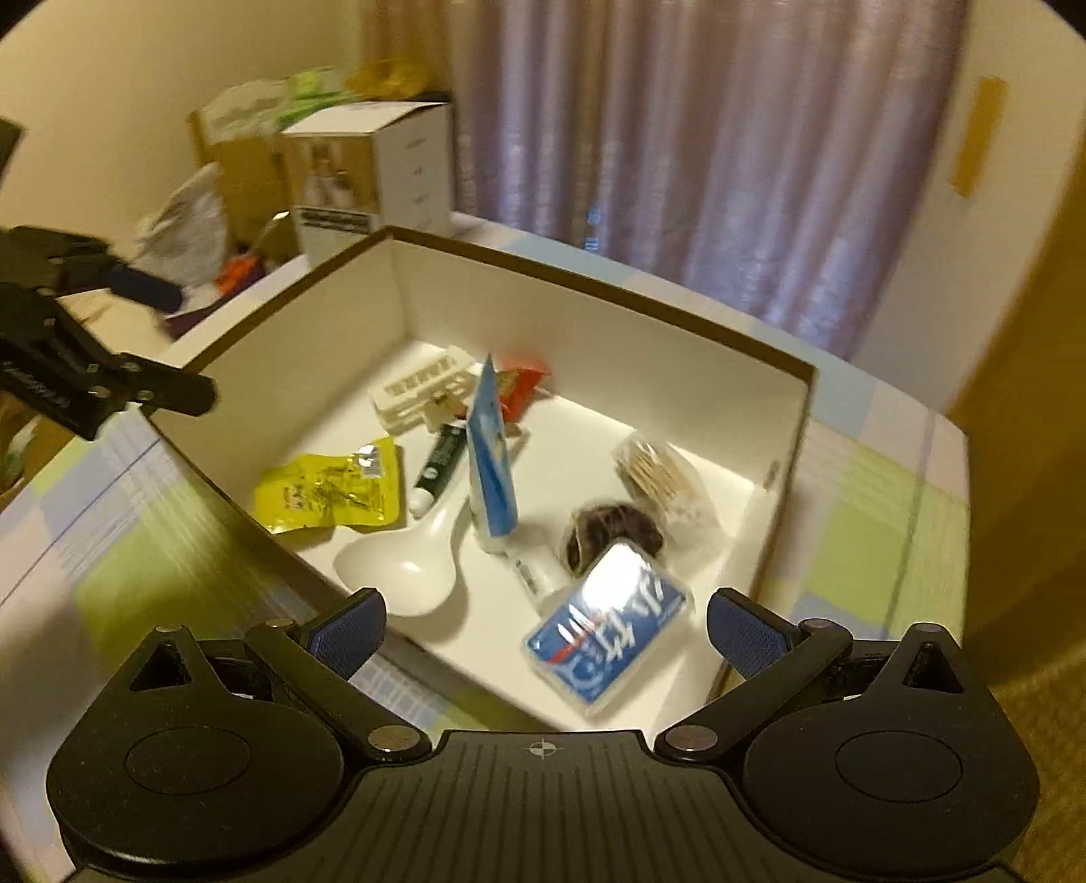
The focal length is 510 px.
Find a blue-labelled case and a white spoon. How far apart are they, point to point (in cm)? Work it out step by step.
Blue-labelled case: pixel (608, 636), depth ≈ 24.9 cm
White spoon: pixel (408, 557), depth ≈ 30.0 cm
Offset across the image ≈ 12.0 cm
Depth offset = 30.0 - 24.9 = 5.1 cm
Straight-line distance = √(offset across the image² + depth offset²) = √(12.0² + 5.1²) = 13.0 cm
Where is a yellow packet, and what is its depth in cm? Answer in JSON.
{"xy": [326, 493], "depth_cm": 32.6}
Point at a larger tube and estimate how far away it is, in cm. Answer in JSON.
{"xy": [493, 462], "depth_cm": 24.7}
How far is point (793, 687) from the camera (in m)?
0.07
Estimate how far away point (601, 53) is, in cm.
97.8
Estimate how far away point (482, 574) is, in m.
0.31
